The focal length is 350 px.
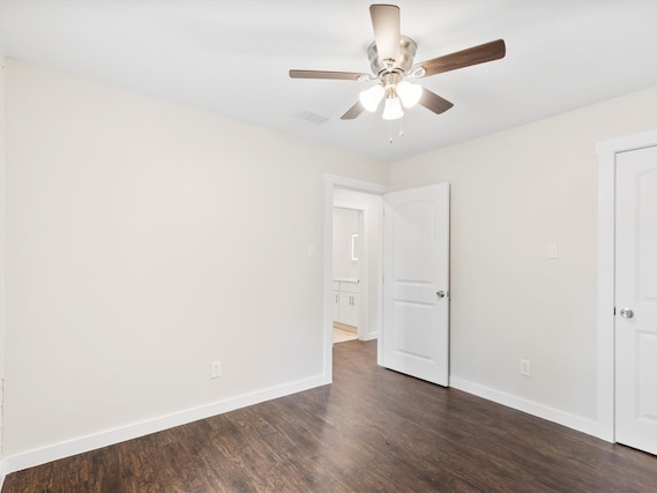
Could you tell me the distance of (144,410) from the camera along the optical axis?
8.35 ft

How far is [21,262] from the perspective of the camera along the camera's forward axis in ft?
6.96

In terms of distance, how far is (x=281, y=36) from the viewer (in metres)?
1.85

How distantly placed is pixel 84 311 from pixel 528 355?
135 inches

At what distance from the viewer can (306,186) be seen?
3.48 m

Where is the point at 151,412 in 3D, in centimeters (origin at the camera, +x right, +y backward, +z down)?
(-130, -258, 122)

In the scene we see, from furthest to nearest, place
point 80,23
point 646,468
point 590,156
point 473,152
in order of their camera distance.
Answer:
point 473,152 → point 590,156 → point 646,468 → point 80,23

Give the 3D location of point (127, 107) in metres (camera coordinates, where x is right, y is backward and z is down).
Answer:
(-1.43, -2.51, -0.99)

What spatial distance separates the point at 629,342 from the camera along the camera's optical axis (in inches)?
95.8

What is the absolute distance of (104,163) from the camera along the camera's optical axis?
2.41 m

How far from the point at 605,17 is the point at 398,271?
2765 mm

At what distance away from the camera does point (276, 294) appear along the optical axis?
326 centimetres

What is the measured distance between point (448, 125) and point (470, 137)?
46cm

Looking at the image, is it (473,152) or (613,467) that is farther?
(473,152)

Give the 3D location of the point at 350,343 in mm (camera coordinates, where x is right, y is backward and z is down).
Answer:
(335, -5313, 1477)

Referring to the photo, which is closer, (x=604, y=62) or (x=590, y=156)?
(x=604, y=62)

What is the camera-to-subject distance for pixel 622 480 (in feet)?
6.70

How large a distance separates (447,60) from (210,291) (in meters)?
2.32

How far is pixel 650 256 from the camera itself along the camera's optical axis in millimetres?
2356

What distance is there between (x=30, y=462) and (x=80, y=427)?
0.27 meters

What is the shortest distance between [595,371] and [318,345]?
2.31 m

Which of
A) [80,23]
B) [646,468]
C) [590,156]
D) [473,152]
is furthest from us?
[473,152]

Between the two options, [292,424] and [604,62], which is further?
[292,424]
